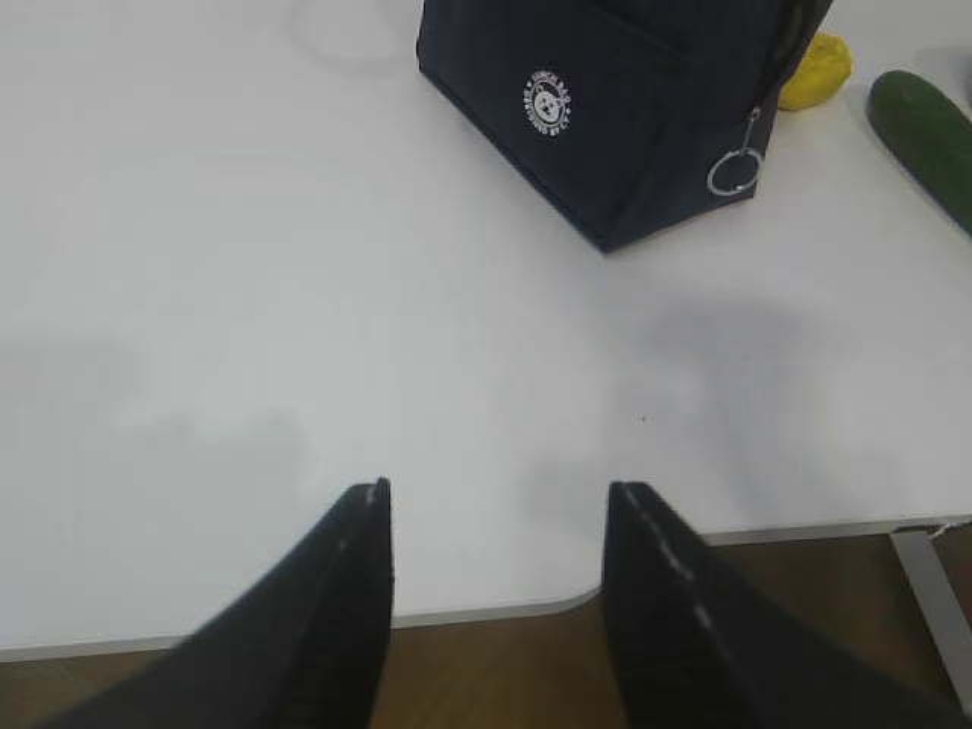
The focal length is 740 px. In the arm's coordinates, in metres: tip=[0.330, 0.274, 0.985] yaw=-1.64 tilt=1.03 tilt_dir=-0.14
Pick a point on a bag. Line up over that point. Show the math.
Bag: pixel (632, 107)
Where the gripper would land: below the image
Offset right in the image ≈ 0.075 m
Offset up in the image ≈ 0.256 m
Image right, in the arm's axes = (cos(yaw), sin(yaw)) = (cos(-1.64), sin(-1.64)) = (-0.069, -0.998)
Image up, in the arm's axes = (-sin(yaw), cos(yaw)) = (0.998, -0.069)
Move = offset right × image right + offset up × image up = 0.075 × (-0.069, -0.998) + 0.256 × (0.998, -0.069) = (0.250, -0.093) m
New position = tip + move = (0.330, 0.274) + (0.250, -0.093) = (0.580, 0.181) m
Distance to move = √(0.250² + (-0.093)²) = 0.267 m
Already lined up (within 0.02 m)? 0.267 ≥ 0.02, so no
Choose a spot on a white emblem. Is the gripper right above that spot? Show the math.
White emblem: pixel (544, 94)
Where the gripper would land: below the image
Offset right in the image ≈ 0.040 m
Offset up in the image ≈ 0.293 m
Image right, in the arm's axes = (cos(yaw), sin(yaw)) = (cos(-1.64), sin(-1.64)) = (-0.069, -0.998)
Image up, in the arm's axes = (-sin(yaw), cos(yaw)) = (0.998, -0.069)
Move = offset right × image right + offset up × image up = 0.040 × (-0.069, -0.998) + 0.293 × (0.998, -0.069) = (0.290, -0.060) m
New position = tip + move = (0.330, 0.274) + (0.290, -0.060) = (0.620, 0.214) m
Distance to move = √(0.290² + (-0.060)²) = 0.296 m
Lined up (within 0.02 m)? 0.296 ≥ 0.02, so no
